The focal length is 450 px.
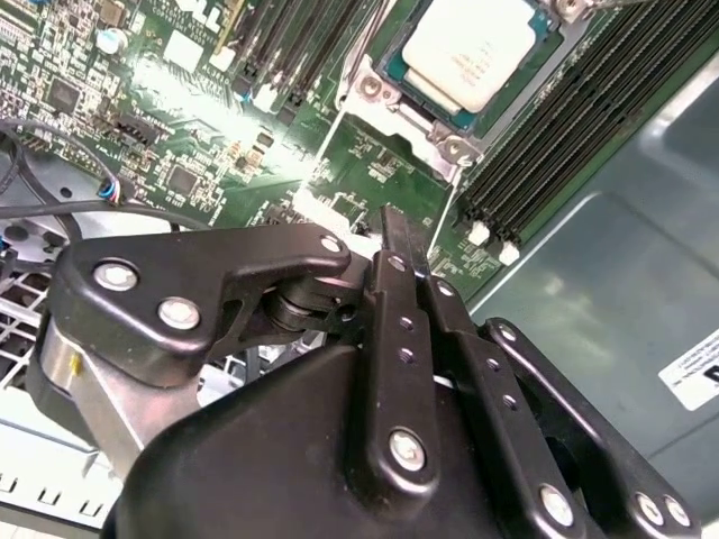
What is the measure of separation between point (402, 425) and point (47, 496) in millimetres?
223

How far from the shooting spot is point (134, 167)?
0.209 metres

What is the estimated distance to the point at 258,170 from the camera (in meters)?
0.211

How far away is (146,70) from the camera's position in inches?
7.34

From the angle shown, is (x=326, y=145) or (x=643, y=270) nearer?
(x=643, y=270)

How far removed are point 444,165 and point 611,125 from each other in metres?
0.080

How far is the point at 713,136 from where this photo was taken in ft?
0.573

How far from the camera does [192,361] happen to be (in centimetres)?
6.8

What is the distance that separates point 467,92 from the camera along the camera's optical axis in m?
0.186

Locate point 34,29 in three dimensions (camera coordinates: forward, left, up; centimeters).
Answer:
(17.7, 13.0, 9.5)

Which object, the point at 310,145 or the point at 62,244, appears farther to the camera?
the point at 62,244

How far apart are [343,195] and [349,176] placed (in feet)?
0.034

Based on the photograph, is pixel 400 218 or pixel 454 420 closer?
pixel 454 420

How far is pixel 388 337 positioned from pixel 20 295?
0.694 feet

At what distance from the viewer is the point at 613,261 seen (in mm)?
184

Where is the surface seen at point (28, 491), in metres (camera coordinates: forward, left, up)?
(0.202, 0.151, -0.103)

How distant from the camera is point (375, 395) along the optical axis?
69 mm

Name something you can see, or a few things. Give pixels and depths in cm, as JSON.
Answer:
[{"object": "cpu", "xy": [466, 49], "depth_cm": 17.8}]
